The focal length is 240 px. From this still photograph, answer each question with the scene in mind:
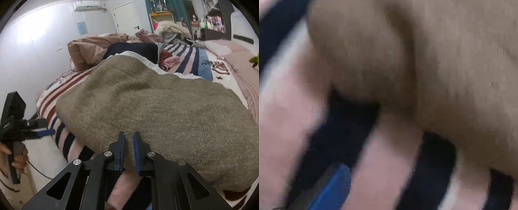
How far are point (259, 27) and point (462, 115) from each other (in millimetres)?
138

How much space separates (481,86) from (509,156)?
5.6cm

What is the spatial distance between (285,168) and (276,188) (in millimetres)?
13

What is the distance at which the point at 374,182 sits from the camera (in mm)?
133

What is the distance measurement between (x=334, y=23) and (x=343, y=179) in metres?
0.079

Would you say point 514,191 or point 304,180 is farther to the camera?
point 514,191

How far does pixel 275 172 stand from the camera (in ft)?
0.374

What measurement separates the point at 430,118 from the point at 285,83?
0.086m

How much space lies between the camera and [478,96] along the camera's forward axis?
117mm

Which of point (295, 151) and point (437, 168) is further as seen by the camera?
point (437, 168)

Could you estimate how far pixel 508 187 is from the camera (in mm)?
157

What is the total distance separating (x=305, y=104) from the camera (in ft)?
0.430

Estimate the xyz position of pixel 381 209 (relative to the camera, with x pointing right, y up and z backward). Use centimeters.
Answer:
(-0.7, -6.2, -13.2)

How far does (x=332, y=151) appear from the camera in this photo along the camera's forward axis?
5.09 inches

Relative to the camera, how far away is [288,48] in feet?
0.455

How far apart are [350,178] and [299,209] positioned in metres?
0.042

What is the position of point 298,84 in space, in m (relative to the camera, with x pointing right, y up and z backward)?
(-0.054, 0.011, -0.133)

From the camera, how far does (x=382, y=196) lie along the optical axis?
0.133 metres

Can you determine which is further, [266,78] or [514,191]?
[514,191]

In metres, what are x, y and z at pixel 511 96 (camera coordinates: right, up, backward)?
(0.073, 0.005, -0.127)

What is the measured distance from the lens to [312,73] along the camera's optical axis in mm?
140
